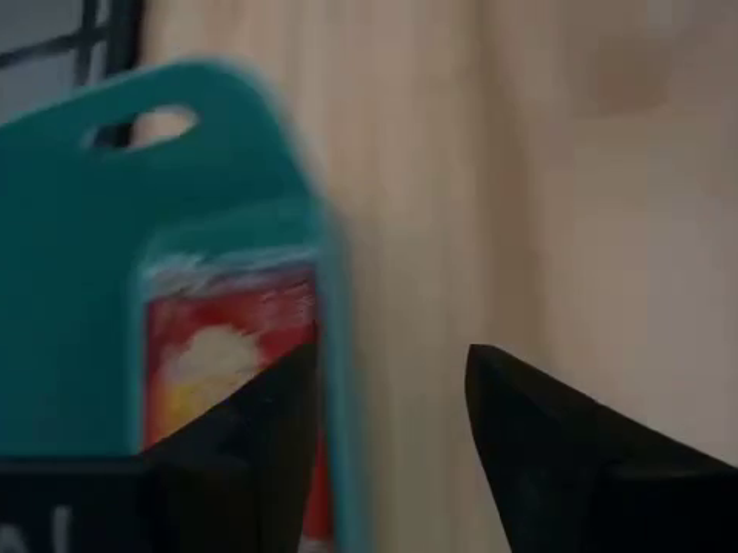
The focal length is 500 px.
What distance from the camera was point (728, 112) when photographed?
24.9 centimetres

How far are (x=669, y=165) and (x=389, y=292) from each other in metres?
0.16

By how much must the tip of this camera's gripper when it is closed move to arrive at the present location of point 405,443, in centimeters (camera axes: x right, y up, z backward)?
(1.1, -6.7, -15.0)

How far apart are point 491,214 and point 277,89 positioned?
6.63 inches

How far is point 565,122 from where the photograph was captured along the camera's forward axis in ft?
0.89

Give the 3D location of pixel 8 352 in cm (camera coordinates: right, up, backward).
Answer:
(-18.2, -3.8, -24.3)

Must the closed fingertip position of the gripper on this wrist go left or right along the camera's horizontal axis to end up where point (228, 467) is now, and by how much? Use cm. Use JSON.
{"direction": "left", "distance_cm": 2.3}

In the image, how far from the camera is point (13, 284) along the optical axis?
0.831 feet

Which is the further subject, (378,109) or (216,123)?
(378,109)

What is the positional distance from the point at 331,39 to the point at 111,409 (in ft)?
0.90

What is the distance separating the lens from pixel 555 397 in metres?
0.08

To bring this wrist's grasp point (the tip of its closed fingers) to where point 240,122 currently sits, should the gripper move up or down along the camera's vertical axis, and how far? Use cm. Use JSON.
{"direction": "up", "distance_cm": 9.4}

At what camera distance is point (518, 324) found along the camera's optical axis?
0.26 m

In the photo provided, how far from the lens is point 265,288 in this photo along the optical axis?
0.937ft

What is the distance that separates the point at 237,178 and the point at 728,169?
0.25 metres

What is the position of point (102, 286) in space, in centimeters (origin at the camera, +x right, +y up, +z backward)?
(-16.8, -0.6, -30.7)

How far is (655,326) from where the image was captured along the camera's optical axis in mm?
239

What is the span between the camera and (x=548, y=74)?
280 mm

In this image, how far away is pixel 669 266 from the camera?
9.55 inches

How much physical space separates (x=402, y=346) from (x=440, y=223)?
0.235ft

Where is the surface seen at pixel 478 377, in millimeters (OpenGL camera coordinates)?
(21, -19, -96)

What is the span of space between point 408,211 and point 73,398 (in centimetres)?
21.6

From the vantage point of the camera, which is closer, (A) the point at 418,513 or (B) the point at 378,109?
(A) the point at 418,513

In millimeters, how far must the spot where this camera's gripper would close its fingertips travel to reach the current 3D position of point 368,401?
167

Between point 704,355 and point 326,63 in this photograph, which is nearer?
point 704,355
